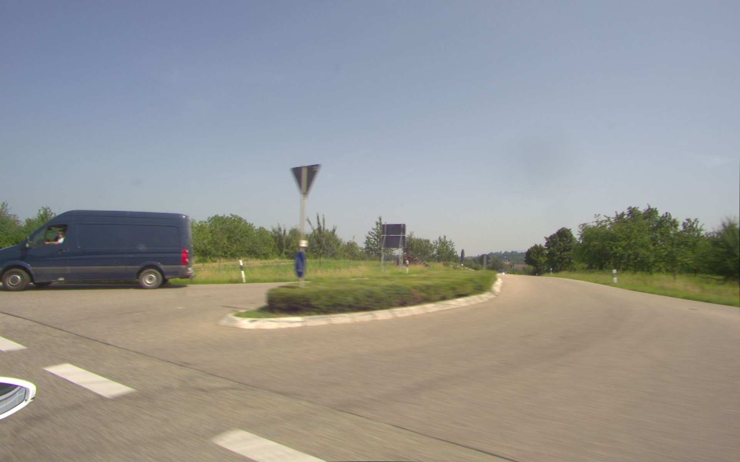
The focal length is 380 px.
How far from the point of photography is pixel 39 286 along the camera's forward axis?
38.3 ft

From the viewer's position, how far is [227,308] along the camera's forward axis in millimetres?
8558

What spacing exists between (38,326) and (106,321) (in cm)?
95

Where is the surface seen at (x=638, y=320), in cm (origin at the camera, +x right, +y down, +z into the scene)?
(597, 175, 842)

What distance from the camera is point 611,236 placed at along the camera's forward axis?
4845 centimetres

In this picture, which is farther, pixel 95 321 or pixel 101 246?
pixel 101 246

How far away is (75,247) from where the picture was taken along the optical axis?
12.3m

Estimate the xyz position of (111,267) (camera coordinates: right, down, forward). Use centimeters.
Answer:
(-867, 96, 1269)

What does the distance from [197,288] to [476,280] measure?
893cm

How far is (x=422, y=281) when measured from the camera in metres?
9.90

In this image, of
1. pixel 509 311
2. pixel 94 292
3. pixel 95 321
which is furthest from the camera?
pixel 94 292

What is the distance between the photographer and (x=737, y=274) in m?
23.4

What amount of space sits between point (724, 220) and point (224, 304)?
1184 inches

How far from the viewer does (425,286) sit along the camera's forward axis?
952 centimetres

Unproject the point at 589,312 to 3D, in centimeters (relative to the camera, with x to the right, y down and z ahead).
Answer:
(549, 178, 947)

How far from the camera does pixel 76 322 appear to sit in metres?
6.82

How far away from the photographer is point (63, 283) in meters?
12.9

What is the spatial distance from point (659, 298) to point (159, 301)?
709 inches

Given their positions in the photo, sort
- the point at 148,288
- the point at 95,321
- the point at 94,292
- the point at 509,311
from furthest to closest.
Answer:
the point at 148,288 → the point at 94,292 → the point at 509,311 → the point at 95,321

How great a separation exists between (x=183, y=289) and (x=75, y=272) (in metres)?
3.76

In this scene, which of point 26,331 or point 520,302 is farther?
point 520,302

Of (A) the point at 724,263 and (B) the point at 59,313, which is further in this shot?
(A) the point at 724,263

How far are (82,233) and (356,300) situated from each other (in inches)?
403
